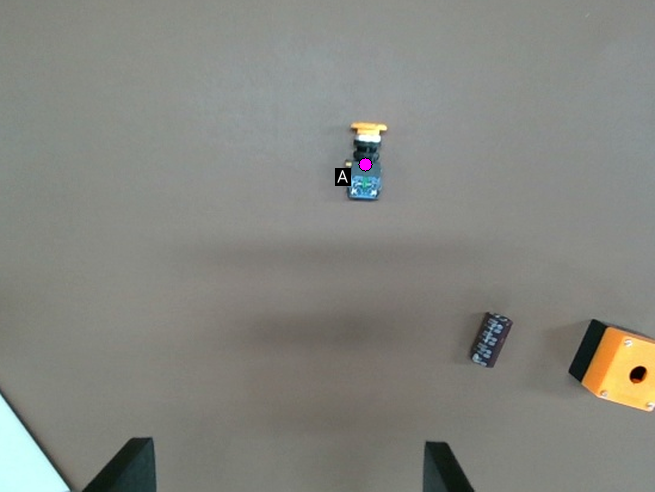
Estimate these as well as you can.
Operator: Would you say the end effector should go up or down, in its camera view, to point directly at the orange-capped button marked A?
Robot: Up
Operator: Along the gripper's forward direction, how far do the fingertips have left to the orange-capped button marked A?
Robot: ~14 inches
